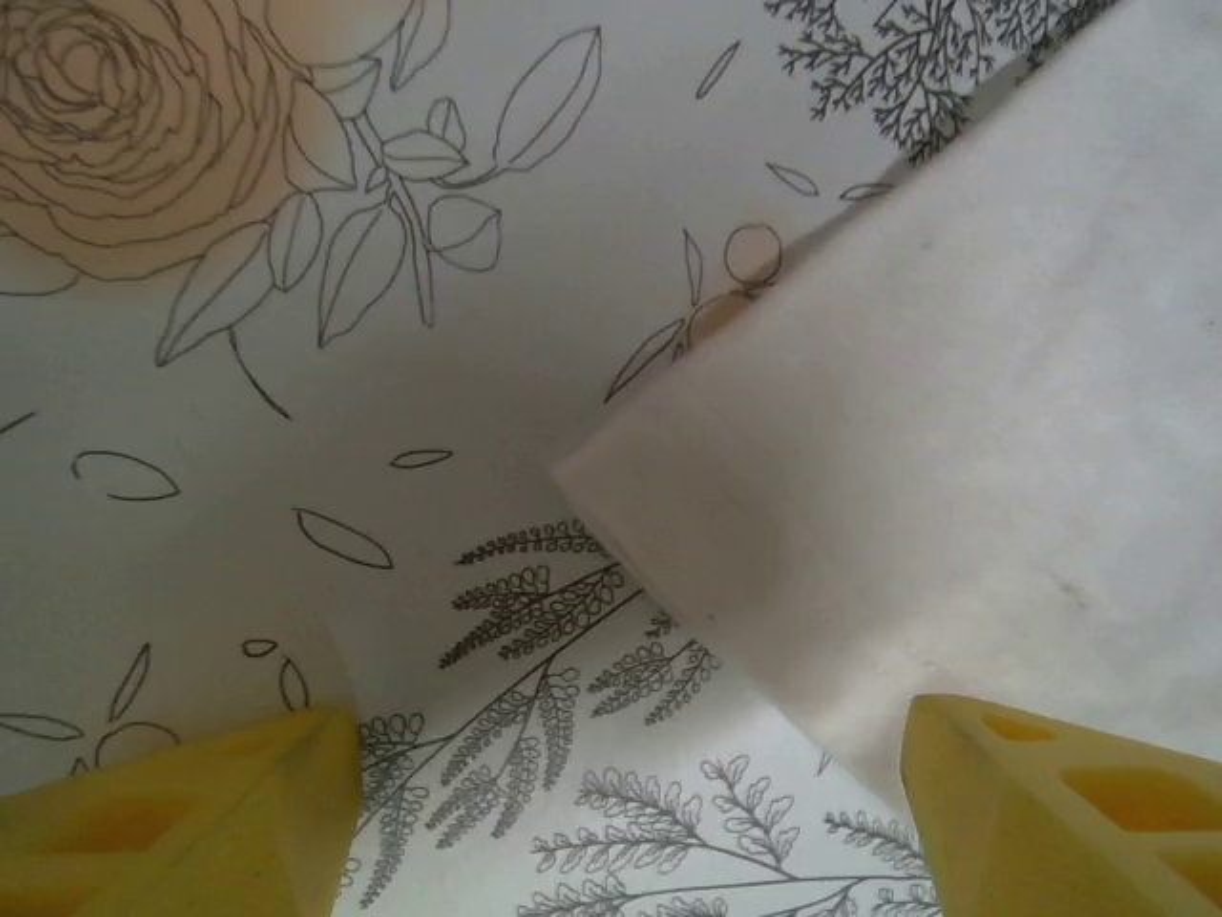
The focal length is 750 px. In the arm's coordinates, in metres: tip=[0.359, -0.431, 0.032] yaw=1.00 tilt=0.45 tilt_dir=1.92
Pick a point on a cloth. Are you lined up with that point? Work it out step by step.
Cloth: at (936, 421)
Spot straight below the gripper: (613, 704)
Error right in the image ~ 0.049 m
Error up in the image ~ 0.038 m
Image right, in the arm's axes = (cos(yaw), sin(yaw)) = (cos(1.00), sin(1.00)) = (0.540, 0.841)
Image up, in the arm's axes = (-sin(yaw), cos(yaw)) = (-0.841, 0.540)
Move = error right * image right + error up * image up = 0.049 * (0.540, 0.841) + 0.038 * (-0.841, 0.540) = (-0.005, 0.062) m
Goal = tip + move = (0.359, -0.431) + (-0.005, 0.062) = (0.354, -0.369) m
Distance to move = sqrt((-0.005)**2 + 0.062**2) = 0.062 m
Lined up (within 0.02 m)? 0.062 >= 0.02, so no
